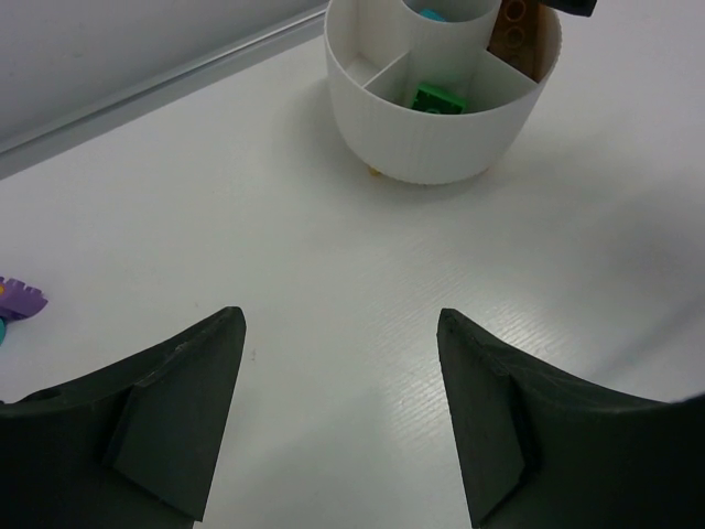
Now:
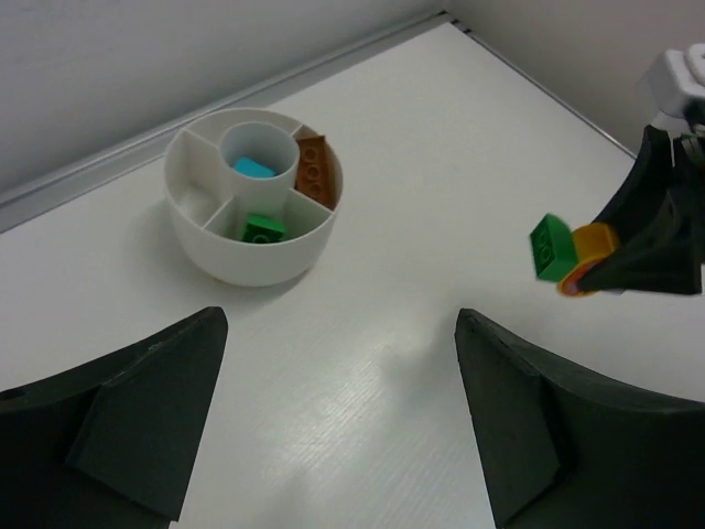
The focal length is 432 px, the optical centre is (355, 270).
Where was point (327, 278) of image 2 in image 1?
[510, 187]
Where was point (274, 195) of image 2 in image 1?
[460, 57]
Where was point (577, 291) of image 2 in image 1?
out of view
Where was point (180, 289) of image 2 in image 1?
[331, 179]
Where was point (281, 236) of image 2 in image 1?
[461, 111]
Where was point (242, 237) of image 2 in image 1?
[411, 106]
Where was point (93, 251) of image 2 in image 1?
[248, 130]
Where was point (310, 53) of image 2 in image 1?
out of view
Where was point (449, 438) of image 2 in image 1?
hidden
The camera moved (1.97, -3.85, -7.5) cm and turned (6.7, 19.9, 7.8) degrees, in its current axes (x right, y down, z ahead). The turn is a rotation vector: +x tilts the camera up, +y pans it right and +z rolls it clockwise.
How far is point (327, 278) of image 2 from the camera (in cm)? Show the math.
Match in image 1: (510, 187)
Lens distortion: small
Without the rotation = (510, 187) rotated by (-6.7, -19.9, -7.8) degrees = (345, 233)
Disparity in y = 233 - 278 = -45 px
Pixels from centre = 233 - 270 = -37 px
Depth = (focal length · move down - pixels from centre · move ahead) / disparity = (432 · (-3.85) - (-37) · (-7.5)) / (-45) = (-1663.2 - 277.5) / (-45) = -1940.7 / (-45) = 43.1 cm
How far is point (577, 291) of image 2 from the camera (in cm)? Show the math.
Match in image 1: out of view, so can't triangulate
Estimated depth ≈ 34.2 cm
